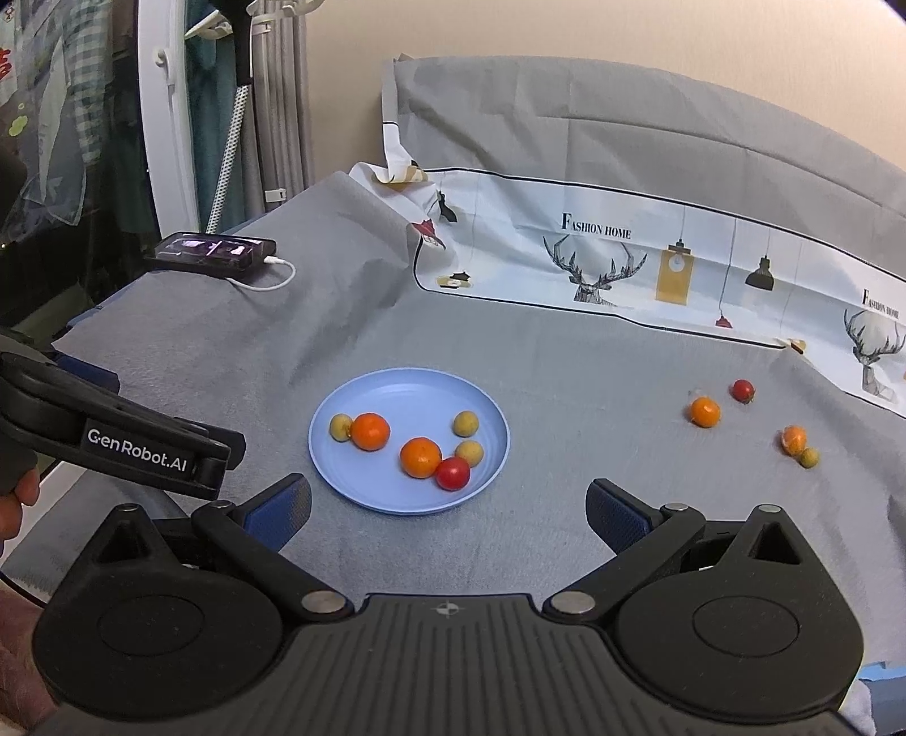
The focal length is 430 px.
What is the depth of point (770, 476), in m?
0.388
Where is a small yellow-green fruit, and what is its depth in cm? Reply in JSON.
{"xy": [810, 457], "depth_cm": 38.8}
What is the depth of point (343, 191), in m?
0.538
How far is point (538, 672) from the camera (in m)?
0.042
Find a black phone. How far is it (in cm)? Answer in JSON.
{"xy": [213, 253], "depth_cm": 40.2}
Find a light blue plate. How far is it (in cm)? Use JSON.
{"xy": [397, 391], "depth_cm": 47.9}
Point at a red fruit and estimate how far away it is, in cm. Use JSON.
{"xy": [743, 391], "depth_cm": 48.3}
